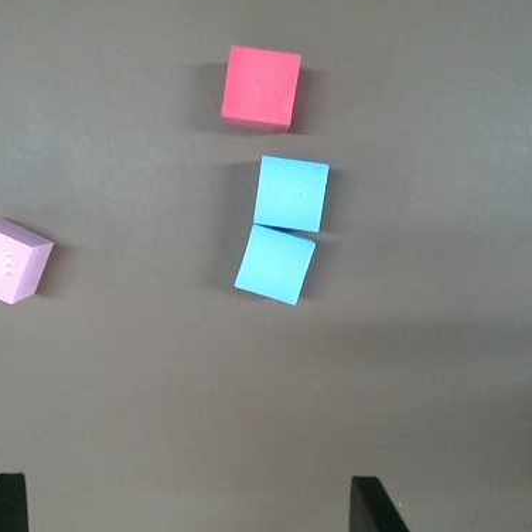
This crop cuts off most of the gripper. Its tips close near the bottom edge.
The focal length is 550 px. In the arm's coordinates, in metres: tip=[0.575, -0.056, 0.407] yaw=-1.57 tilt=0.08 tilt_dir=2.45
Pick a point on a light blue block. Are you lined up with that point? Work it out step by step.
Light blue block: at (276, 258)
Going straight down, the gripper lands at: (232, 301)
Offset right in the image: about 0.043 m
Offset up in the image: about 0.049 m
Image right, in the arm's axes = (cos(yaw), sin(yaw)) = (cos(-1.57), sin(-1.57)) = (0.001, -1.000)
Image up, in the arm's axes = (-sin(yaw), cos(yaw)) = (1.000, 0.001)
Move = offset right * image right + offset up * image up = 0.043 * (0.001, -1.000) + 0.049 * (1.000, 0.001) = (0.049, -0.043) m
Target = tip + move = (0.575, -0.056) + (0.049, -0.043) = (0.624, -0.099) m
Distance to move = sqrt(0.049^2 + (-0.043)^2) = 0.065 m
Lined up (within 0.02 m)? 0.065 >= 0.02, so no
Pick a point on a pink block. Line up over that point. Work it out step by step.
Pink block: at (2, 259)
Going straight down, the gripper lands at: (232, 301)
Offset right in the image: about -0.214 m
Offset up in the image: about 0.051 m
Image right, in the arm's axes = (cos(yaw), sin(yaw)) = (cos(-1.57), sin(-1.57)) = (0.001, -1.000)
Image up, in the arm's axes = (-sin(yaw), cos(yaw)) = (1.000, 0.001)
Move = offset right * image right + offset up * image up = -0.214 * (0.001, -1.000) + 0.051 * (1.000, 0.001) = (0.051, 0.214) m
Target = tip + move = (0.575, -0.056) + (0.051, 0.214) = (0.626, 0.158) m
Distance to move = sqrt(0.051^2 + 0.214^2) = 0.220 m
Lined up to begin with (within 0.02 m)? 0.220 >= 0.02, so no
